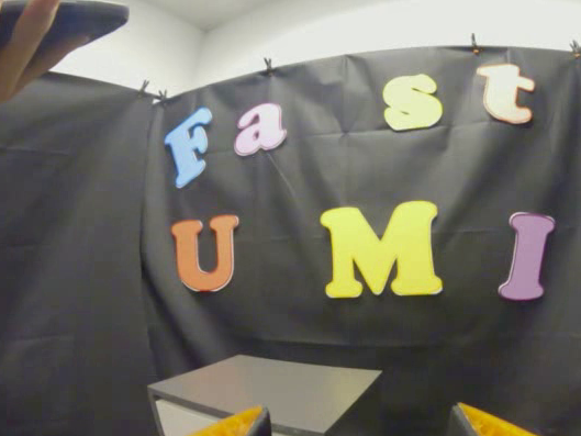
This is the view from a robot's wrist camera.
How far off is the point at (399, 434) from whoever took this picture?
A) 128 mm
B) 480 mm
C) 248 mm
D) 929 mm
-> D) 929 mm
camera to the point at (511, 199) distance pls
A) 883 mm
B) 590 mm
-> A) 883 mm
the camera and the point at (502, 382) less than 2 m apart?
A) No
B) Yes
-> B) Yes
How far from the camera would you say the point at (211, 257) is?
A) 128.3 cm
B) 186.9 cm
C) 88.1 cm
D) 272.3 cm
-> A) 128.3 cm
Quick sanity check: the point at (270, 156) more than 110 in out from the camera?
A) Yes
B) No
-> B) No
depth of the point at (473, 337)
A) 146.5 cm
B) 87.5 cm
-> B) 87.5 cm
